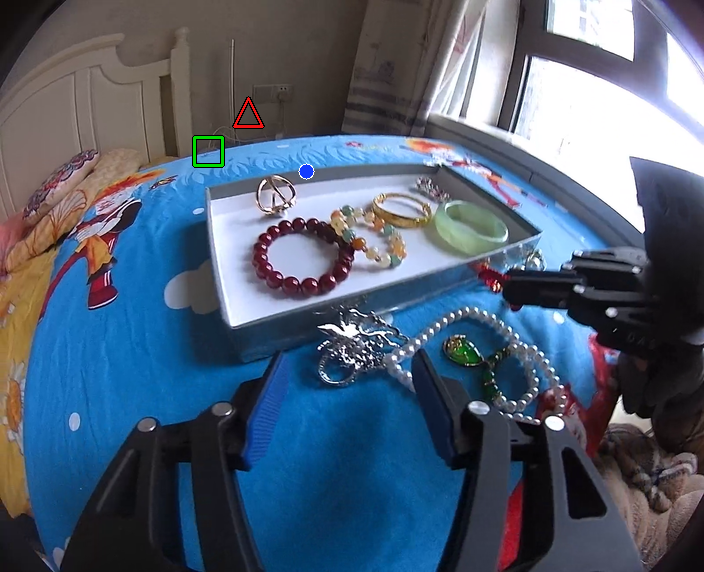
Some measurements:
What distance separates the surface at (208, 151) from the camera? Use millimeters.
871 millimetres

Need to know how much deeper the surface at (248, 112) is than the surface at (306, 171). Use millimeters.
639 millimetres

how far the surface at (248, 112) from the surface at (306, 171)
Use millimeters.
963 millimetres

